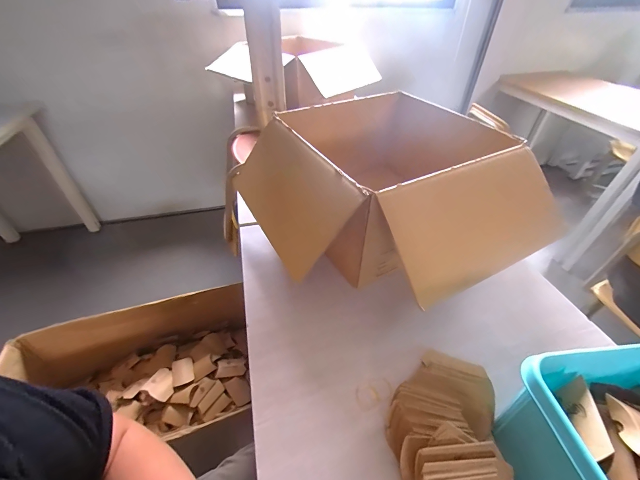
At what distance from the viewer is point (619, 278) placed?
3.240 ft

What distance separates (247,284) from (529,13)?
2.260 meters

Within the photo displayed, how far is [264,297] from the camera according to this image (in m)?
0.570

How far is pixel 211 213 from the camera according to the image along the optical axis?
201.5 cm

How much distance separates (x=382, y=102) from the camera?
0.743 meters

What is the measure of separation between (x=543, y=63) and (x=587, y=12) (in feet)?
1.009

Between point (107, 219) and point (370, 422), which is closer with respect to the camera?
point (370, 422)

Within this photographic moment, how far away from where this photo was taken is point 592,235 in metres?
1.516

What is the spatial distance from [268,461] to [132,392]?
2.251 feet

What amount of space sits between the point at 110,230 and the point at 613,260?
2.591 metres

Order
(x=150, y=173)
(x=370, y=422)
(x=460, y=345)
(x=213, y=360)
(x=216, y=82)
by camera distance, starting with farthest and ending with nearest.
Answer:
(x=150, y=173), (x=216, y=82), (x=213, y=360), (x=460, y=345), (x=370, y=422)

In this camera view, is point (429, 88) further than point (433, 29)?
Yes

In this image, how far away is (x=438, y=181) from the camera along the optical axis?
0.459 meters

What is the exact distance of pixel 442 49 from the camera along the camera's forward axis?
1.756 meters

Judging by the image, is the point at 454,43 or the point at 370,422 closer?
the point at 370,422

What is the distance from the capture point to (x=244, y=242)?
2.233 feet

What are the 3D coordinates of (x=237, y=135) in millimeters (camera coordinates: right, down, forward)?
(-313, -396, 1108)

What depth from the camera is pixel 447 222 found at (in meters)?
0.456

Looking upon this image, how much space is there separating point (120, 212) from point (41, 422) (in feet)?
6.401

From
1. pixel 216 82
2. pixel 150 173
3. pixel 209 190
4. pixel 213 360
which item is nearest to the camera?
pixel 213 360

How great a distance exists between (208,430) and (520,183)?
779 mm

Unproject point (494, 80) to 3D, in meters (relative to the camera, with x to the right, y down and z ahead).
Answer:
(1.223, -1.123, 2.058)

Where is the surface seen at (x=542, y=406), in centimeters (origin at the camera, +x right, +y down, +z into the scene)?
(22.2, 16.6, 29.3)
